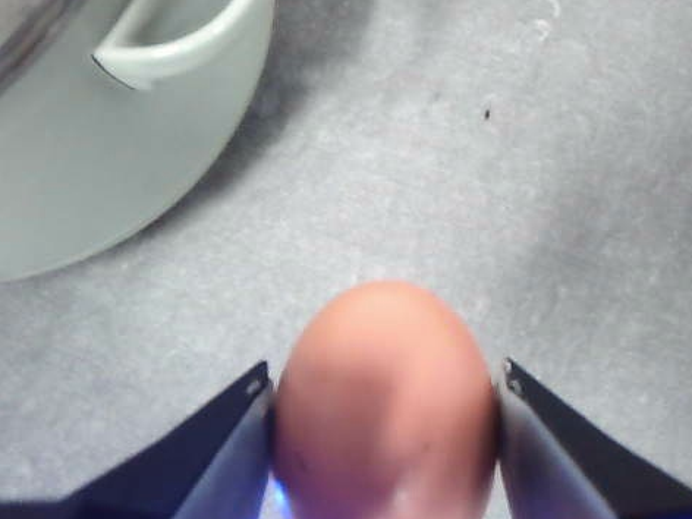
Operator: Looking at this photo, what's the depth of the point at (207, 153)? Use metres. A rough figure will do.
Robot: 0.27 metres
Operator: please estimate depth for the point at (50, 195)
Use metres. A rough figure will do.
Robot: 0.23 metres
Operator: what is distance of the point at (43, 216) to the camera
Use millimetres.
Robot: 235 millimetres
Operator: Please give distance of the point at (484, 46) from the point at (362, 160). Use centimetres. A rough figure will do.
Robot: 8 centimetres
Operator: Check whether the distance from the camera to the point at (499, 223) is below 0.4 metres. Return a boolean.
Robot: True
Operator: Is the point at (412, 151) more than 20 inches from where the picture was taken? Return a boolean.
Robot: False
